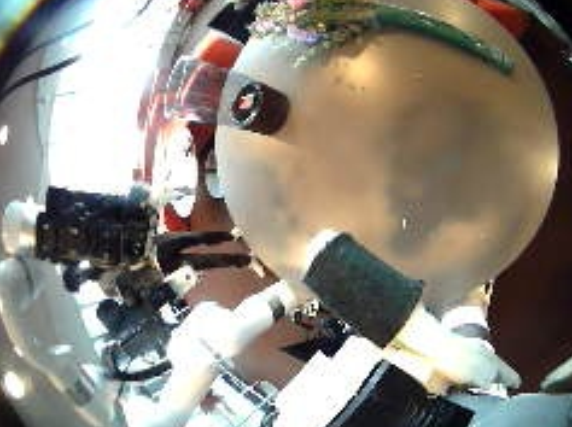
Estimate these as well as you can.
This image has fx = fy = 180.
Can you tell if the spot at [225, 295] is more than 5m away from the camera? Yes or no? No
What is the Euclidean distance between the spot at [225, 295] and the spot at [194, 172] (m)? 1.793
The spot at [394, 104] vs the spot at [194, 172], which is nearer the lens? spot at [394, 104]
Which object lies further away from the lens, the spot at [392, 225] or the spot at [244, 196]? spot at [244, 196]
